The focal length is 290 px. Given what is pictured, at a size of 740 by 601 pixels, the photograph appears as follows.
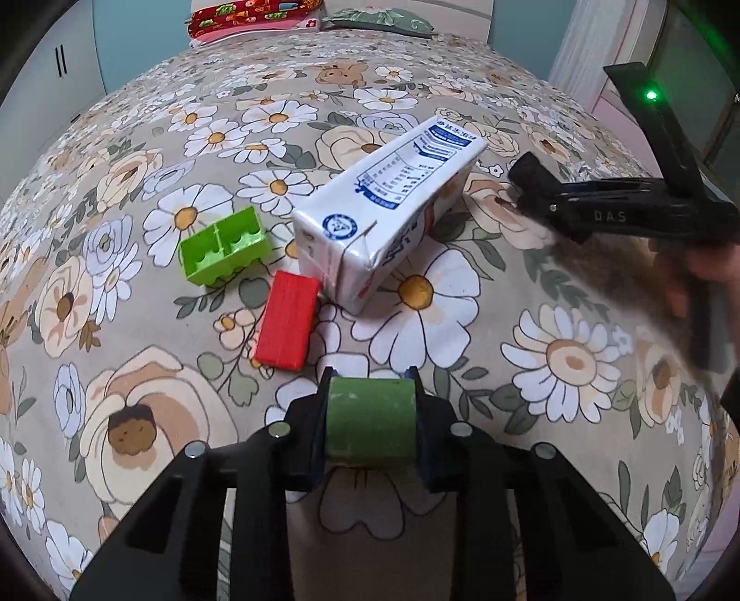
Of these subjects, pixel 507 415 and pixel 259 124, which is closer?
pixel 507 415

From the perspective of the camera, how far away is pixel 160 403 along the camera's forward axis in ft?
0.307

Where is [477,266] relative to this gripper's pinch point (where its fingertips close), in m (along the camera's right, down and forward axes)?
(0.059, -0.058, 0.020)

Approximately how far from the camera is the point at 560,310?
0.141m

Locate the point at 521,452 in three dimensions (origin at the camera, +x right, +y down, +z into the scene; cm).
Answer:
(4.5, 4.4, 6.8)

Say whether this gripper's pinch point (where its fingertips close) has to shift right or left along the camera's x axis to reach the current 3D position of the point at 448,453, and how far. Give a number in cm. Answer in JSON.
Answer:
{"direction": "right", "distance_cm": 2.2}

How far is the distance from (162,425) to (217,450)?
5.0 cm

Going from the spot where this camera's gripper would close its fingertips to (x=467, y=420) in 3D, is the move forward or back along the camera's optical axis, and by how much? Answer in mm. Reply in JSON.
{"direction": "back", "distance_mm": 21}

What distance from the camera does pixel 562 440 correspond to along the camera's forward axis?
103mm

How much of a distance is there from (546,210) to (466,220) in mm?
62

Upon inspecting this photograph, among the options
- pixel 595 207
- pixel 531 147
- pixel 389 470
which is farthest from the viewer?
pixel 531 147

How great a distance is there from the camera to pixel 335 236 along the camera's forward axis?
3.63 inches

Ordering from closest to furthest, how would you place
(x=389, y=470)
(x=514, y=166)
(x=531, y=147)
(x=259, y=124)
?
(x=389, y=470)
(x=514, y=166)
(x=259, y=124)
(x=531, y=147)

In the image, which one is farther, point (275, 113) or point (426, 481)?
point (275, 113)

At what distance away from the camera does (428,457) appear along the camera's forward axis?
0.232 feet

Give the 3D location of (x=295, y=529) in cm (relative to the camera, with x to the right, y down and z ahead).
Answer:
(-2.9, 8.3, 7.9)

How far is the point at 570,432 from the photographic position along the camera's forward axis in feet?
0.343

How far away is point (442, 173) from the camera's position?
0.374ft

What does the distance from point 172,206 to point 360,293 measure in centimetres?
13.9

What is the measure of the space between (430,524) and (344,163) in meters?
0.215

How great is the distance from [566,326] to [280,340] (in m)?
0.150

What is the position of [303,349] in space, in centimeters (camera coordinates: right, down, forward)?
(-2.7, 1.6, 10.6)

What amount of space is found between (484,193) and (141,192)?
26.8 centimetres

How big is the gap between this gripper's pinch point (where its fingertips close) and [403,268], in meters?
0.058

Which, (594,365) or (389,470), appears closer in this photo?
(389,470)

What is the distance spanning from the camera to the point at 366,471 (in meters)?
0.095

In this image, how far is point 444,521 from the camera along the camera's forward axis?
0.085 meters
